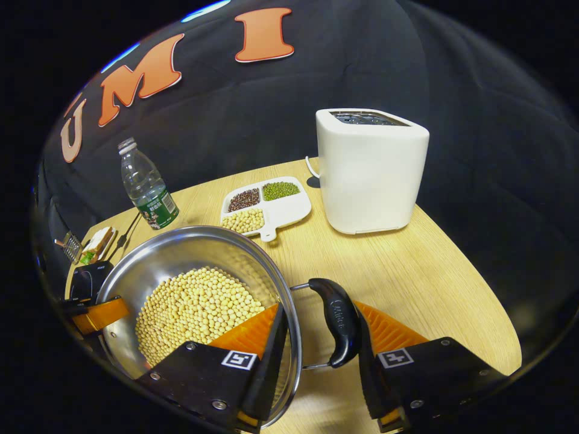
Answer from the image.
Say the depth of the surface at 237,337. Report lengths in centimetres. 9 centimetres
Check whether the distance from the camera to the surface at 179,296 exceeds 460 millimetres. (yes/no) no
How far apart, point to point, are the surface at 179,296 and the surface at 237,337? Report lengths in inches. 6 inches
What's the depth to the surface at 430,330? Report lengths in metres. 0.12 metres
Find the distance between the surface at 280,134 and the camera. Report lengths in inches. 20 inches
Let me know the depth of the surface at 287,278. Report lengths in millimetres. 218 millimetres
